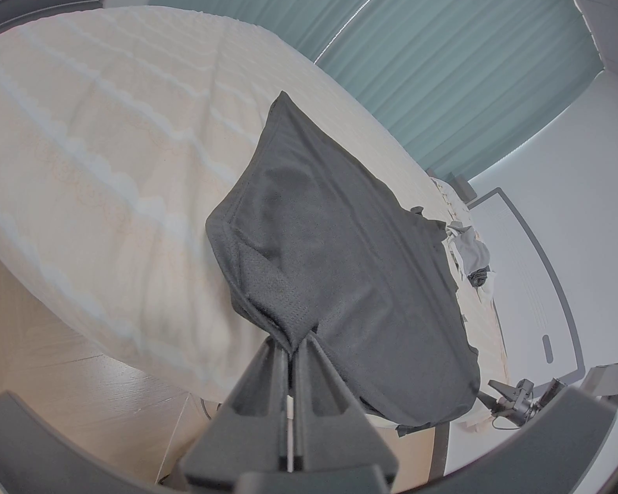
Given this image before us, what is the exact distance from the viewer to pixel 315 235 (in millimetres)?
200

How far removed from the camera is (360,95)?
1.321 m

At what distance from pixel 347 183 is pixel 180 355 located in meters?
0.287

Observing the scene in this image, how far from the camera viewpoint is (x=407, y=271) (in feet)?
1.031

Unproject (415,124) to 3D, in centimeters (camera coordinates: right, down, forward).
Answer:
(89.8, -98.5, 140.9)

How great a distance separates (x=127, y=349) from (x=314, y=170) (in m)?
0.258

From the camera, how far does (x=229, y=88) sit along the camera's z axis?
0.233m

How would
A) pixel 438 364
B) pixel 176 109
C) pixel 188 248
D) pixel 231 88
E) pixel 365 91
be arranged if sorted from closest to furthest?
pixel 188 248 → pixel 176 109 → pixel 231 88 → pixel 438 364 → pixel 365 91

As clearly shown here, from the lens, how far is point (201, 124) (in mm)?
167

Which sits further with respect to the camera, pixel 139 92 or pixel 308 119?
pixel 308 119

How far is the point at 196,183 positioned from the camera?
14.3cm

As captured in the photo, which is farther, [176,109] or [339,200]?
[339,200]

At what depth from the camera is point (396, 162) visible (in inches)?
29.42

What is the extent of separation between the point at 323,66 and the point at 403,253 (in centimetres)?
159.2

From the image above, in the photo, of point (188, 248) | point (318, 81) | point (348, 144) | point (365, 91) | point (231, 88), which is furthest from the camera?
point (365, 91)

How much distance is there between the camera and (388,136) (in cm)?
102.6

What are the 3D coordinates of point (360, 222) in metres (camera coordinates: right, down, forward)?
(0.070, -0.032, 0.270)

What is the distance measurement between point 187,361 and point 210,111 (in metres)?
0.246

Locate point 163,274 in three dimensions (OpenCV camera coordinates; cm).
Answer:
(-8.8, 1.8, 10.5)

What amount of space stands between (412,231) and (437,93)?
1585mm

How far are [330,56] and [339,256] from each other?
166.1 cm

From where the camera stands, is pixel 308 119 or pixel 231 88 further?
pixel 308 119

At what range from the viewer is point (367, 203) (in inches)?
12.26
